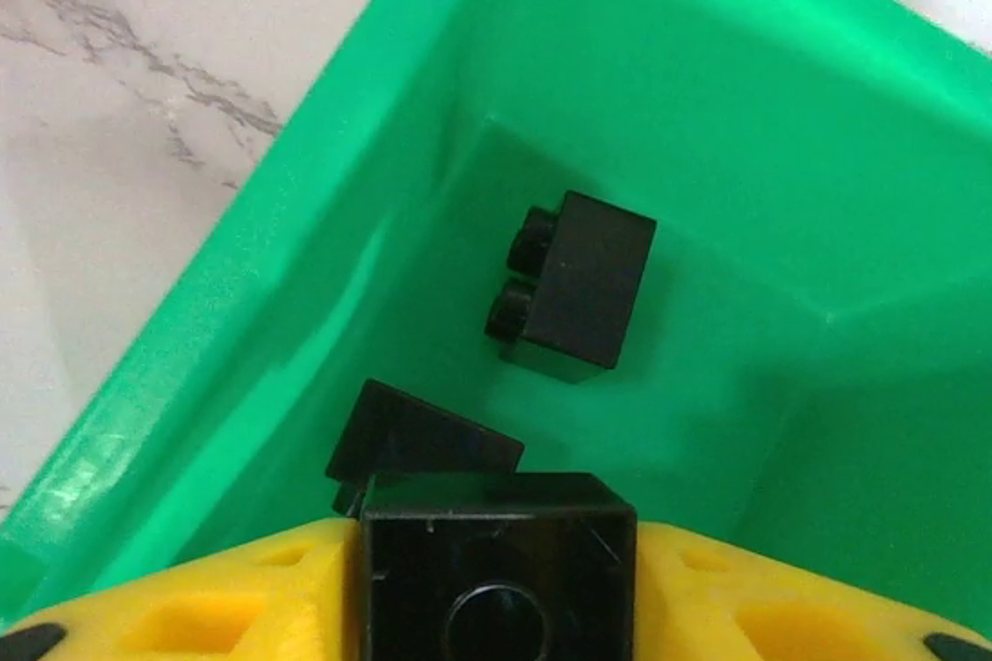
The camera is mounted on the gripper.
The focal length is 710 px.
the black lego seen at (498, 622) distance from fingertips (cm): 1.4
